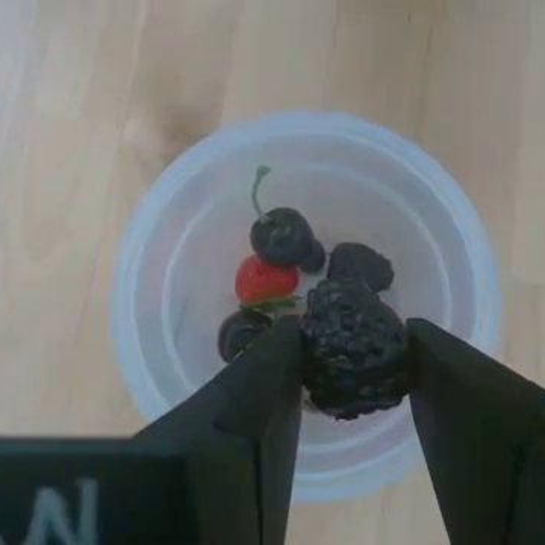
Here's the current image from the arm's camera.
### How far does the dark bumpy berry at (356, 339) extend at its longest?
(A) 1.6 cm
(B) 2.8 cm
B

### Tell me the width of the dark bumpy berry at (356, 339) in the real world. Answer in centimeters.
1.9 cm

